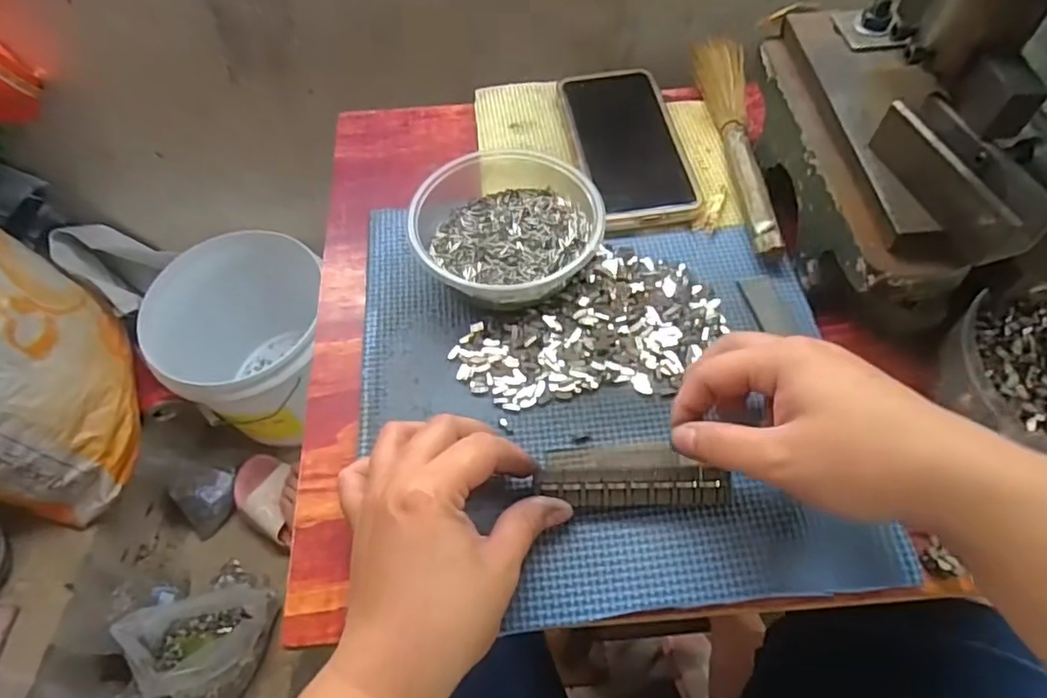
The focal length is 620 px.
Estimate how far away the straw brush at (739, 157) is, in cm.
44.5
